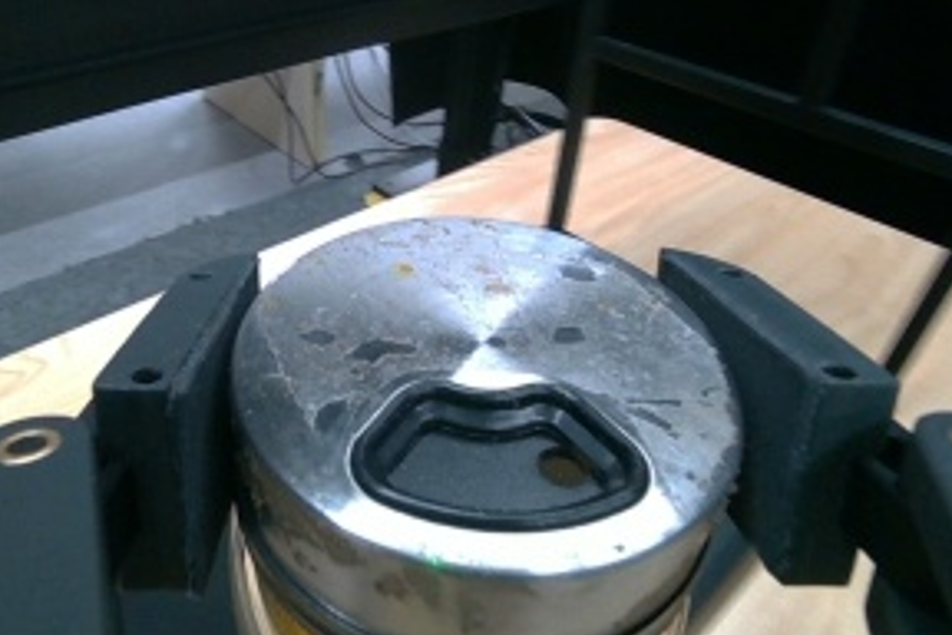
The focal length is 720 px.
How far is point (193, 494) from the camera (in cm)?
7.3
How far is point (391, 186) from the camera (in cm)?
192.5
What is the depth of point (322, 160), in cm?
196.6
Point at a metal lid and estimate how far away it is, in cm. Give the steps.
Position in the image: (484, 398)
Opposite edges: (239, 436), (738, 436)
Apparent size = 738 - 239 = 499 px
True size ≈ 5.0 cm
Distance = focal length · true size / apparent size = 720 · 5.0 / 499 = 7.2 cm
